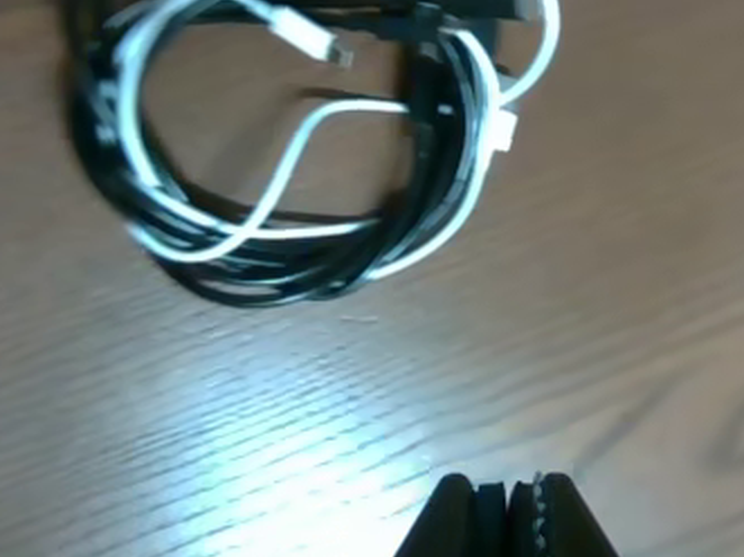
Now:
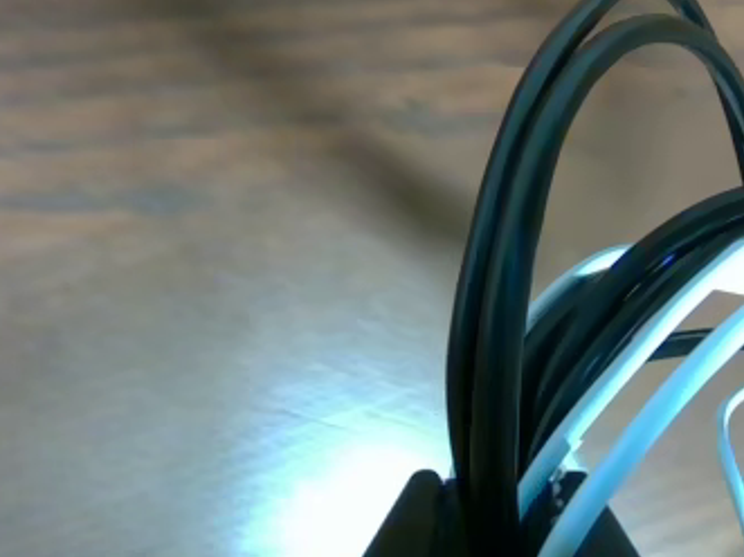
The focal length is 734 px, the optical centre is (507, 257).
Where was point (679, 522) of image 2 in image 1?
[537, 414]
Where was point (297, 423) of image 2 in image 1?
[118, 323]
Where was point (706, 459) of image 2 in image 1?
[561, 351]
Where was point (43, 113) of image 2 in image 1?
out of view
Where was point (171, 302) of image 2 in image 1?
out of view
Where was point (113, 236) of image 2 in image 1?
out of view
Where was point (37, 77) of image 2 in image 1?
out of view
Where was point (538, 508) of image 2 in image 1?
on the gripper
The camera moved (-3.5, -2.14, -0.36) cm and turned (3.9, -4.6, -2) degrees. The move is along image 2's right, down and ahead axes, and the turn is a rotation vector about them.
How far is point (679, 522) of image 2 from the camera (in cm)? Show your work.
Same point in image 1: (537, 414)
Lens distortion: small
Corrected for the turn = (537, 414) rotated by (-3.9, 4.6, 2) degrees = (591, 470)
Parallax in x = 591 - 679 = -88 px
Pixels from centre = 591 - 507 = 84 px
Depth = (focal length · move right - pixels from centre · move ahead) / parallax = (734 · (-3.5) - 84 · (-0.36)) / (-88) = (-2569 - (-30.24)) / (-88) = -2538.76 / (-88) = 28.8 cm
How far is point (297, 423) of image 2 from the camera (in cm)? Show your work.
Same point in image 1: (118, 323)
Lens distortion: small
Corrected for the turn = (118, 323) rotated by (-3.9, 4.6, 2) degrees = (185, 358)
Parallax in x = 185 - 297 = -112 px
Pixels from centre = 185 - 507 = -322 px
Depth = (focal length · move right - pixels from centre · move ahead) / parallax = (734 · (-3.5) - (-322) · (-0.36)) / (-112) = (-2569 - 115.92) / (-112) = -2684.92 / (-112) = 24.0 cm
